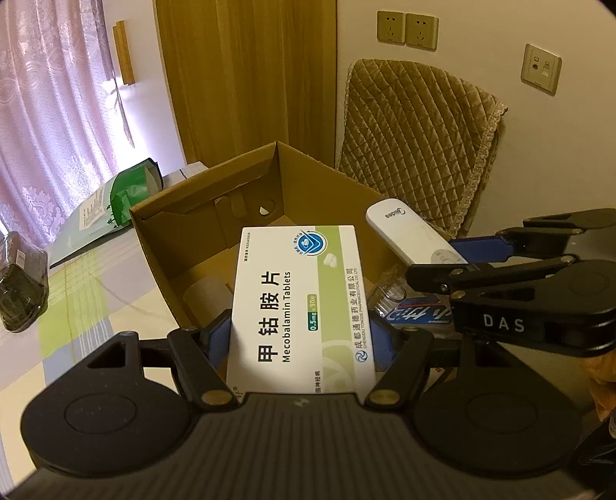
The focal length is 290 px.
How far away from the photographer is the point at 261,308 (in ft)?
0.46

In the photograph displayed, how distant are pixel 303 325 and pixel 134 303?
0.31 meters

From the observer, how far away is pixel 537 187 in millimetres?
478

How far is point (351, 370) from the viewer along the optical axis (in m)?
0.12

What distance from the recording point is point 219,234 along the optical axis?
1.247 ft

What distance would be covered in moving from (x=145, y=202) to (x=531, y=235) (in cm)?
35.6

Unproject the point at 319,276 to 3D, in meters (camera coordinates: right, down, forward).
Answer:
(0.009, 0.016, 0.151)

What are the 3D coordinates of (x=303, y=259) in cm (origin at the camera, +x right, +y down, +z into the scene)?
(0.1, 0.7, 15.8)

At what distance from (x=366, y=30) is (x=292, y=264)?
0.74 metres

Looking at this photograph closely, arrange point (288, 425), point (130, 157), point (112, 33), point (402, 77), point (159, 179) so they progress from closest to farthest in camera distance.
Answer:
1. point (288, 425)
2. point (159, 179)
3. point (402, 77)
4. point (112, 33)
5. point (130, 157)

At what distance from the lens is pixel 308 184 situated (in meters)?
0.35

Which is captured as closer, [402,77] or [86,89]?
[402,77]

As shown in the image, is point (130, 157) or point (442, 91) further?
point (130, 157)

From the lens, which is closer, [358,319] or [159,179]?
[358,319]

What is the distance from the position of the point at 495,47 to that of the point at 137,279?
2.592 feet

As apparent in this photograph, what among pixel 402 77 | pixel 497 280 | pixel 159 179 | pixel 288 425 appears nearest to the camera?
pixel 288 425

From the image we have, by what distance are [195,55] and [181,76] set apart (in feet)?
0.17

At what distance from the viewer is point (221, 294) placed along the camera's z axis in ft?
1.05

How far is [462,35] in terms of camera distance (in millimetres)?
424

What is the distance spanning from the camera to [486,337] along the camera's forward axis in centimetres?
10.0

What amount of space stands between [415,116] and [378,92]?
0.12 metres

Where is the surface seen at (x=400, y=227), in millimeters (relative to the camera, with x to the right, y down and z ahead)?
(72, -14, 201)

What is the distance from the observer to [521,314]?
0.08 m
